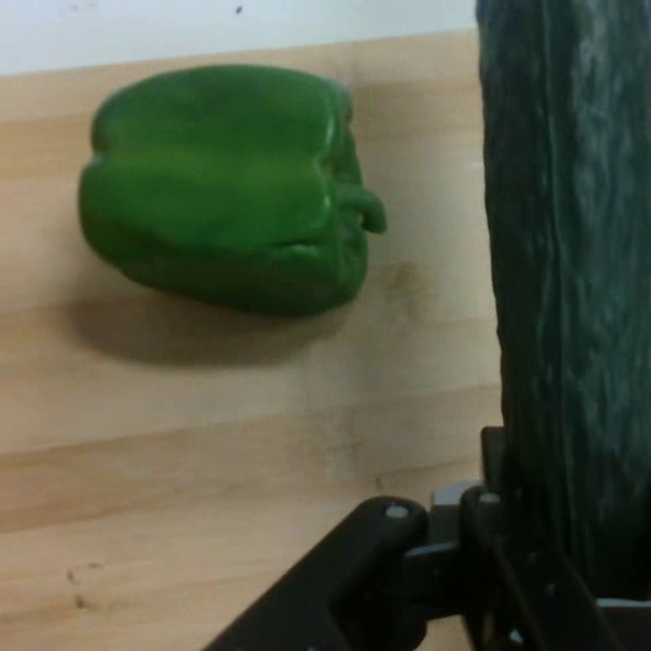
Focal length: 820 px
Question: To wedge a folded napkin into the gap between the cucumber and the green bell pepper at <223, 186>, which side of the cucumber should it go against, from the camera's view: right or left? Return JSON.
Answer: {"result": "left"}

Question: Splitting the image with a vertical line between the green bell pepper at <223, 186> and the cucumber, is the cucumber in the left or right part? Return JSON.
Answer: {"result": "right"}

Question: Using a camera frame where z increases straight out from the lens, is the z value of the green bell pepper at <223, 186> larger than that of the cucumber? Return JSON.
Answer: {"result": "yes"}

Question: If the camera faces along -z, as in OpenGL, which would have the larger z coordinate, the cucumber or the green bell pepper at <223, 186>? Return JSON.
Answer: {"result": "the cucumber"}

